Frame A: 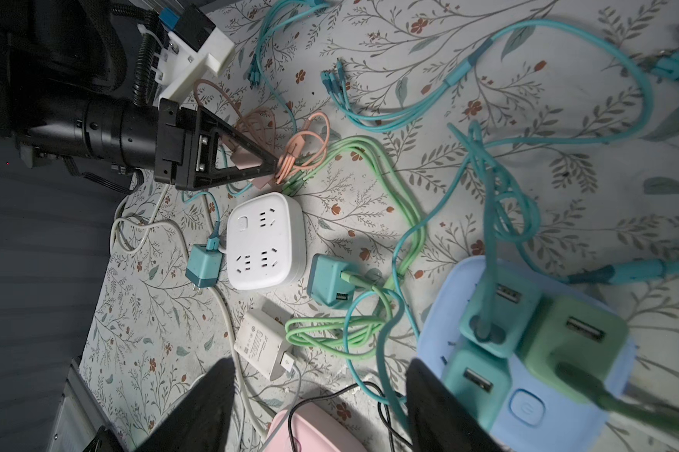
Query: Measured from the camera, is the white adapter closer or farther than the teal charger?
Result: farther
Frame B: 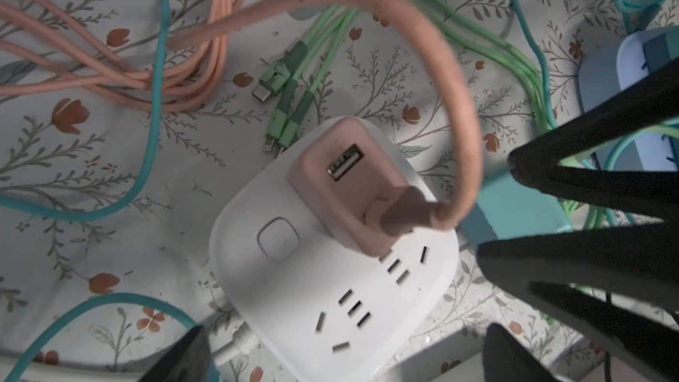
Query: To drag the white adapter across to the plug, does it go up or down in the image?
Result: up
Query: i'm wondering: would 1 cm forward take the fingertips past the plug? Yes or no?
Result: no
